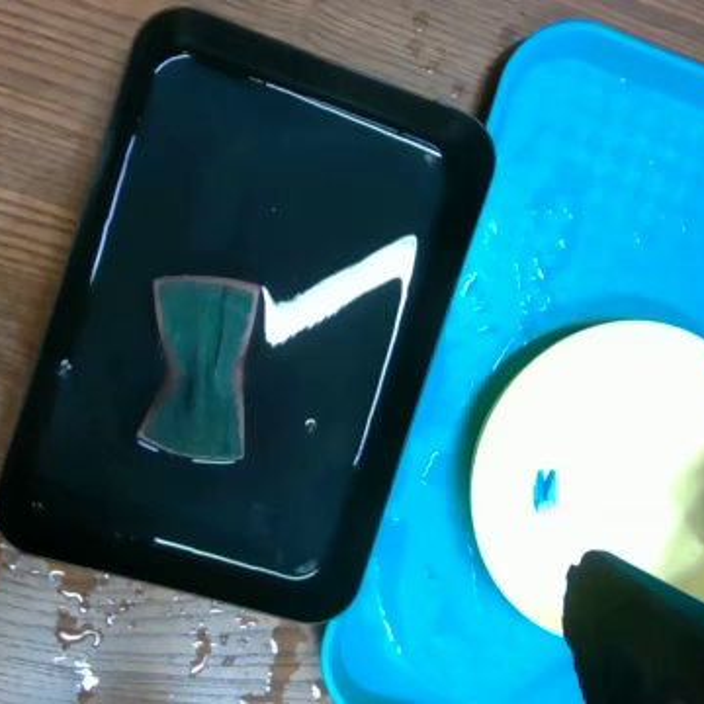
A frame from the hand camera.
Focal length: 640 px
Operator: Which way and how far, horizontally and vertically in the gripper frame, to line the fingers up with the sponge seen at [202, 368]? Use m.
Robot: Left: 0.029 metres; down: 0.075 metres
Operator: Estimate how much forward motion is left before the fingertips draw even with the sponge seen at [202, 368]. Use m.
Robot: 0.213 metres
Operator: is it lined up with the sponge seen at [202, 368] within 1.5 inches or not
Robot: Nope
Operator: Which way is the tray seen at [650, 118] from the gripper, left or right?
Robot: Right
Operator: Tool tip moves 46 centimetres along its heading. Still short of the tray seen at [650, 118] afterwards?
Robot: Nope
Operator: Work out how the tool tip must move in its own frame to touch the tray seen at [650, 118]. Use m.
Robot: Right: 0.226 metres; up: 0.034 metres; forward: 0.319 metres
